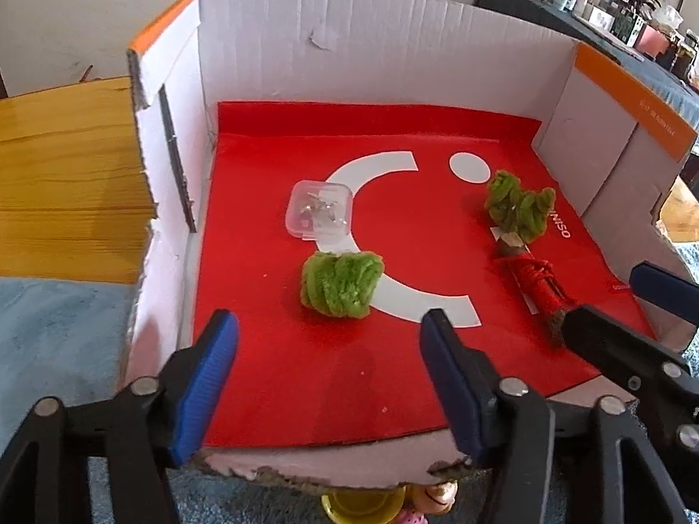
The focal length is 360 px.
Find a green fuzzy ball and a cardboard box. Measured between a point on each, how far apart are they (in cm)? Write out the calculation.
Green fuzzy ball: at (338, 286), depth ≈ 14.7 cm
Cardboard box: at (615, 147), depth ≈ 19.1 cm
Gap in the image plane ≈ 21.1 cm
Depth gap = 19.1 - 14.7 = 4.4 cm
Total distance = sqrt(gap in the image plane^2 + depth gap^2) = sqrt(21.1^2 + 4.4^2) = 21.6 cm
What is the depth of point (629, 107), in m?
0.170
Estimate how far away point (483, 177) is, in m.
0.244
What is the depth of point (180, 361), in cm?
8.4
